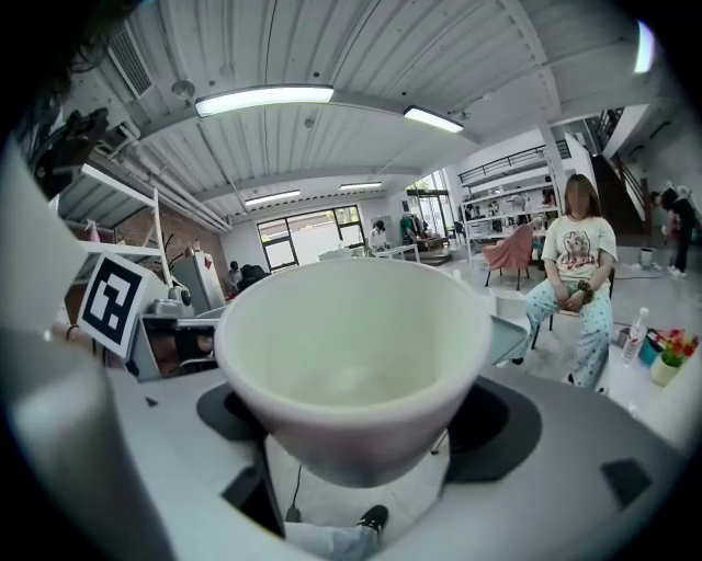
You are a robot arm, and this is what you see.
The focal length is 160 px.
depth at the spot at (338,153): 9 feet
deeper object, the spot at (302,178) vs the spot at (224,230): the spot at (224,230)
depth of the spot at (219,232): 13 feet
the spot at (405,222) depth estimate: 19 feet
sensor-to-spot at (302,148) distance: 8 feet
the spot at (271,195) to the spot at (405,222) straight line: 15 feet
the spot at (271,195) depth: 10 feet
